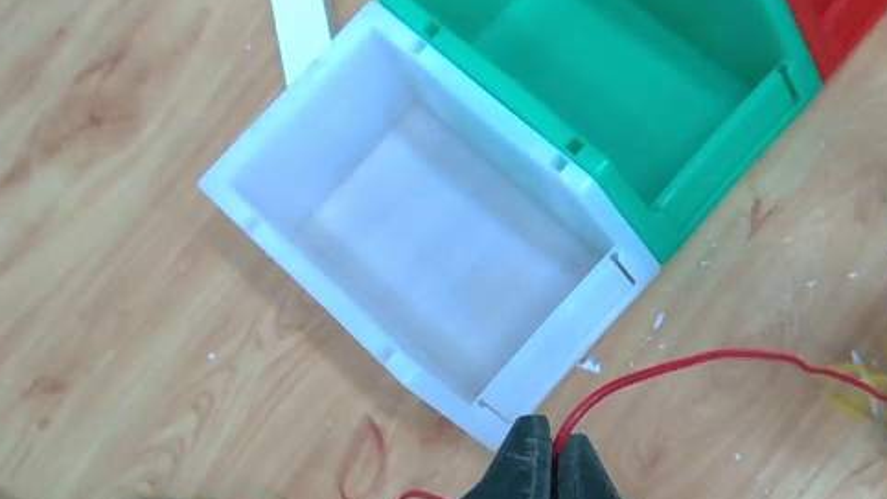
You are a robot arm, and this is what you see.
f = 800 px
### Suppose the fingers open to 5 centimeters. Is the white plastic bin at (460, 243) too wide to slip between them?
yes

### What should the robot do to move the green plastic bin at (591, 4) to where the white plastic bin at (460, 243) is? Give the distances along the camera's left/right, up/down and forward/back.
7.1 centimeters left, 13.6 centimeters down and 1.4 centimeters back

